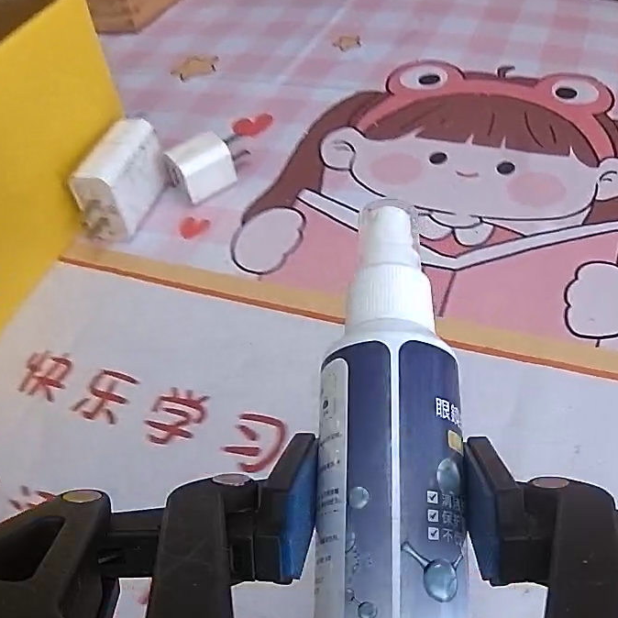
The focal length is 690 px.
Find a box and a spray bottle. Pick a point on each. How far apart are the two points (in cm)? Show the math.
Box: pixel (2, 92), depth: about 27.3 cm
Spray bottle: pixel (390, 464), depth: about 11.7 cm
Offset across the image: about 21.8 cm
Depth offset = 27.3 - 11.7 = 15.6 cm
Total distance = sqrt(offset across the image^2 + depth offset^2) = sqrt(21.8^2 + 15.6^2) = 26.8 cm
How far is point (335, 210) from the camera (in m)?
0.34
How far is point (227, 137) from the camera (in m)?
0.40
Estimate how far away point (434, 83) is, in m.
0.42
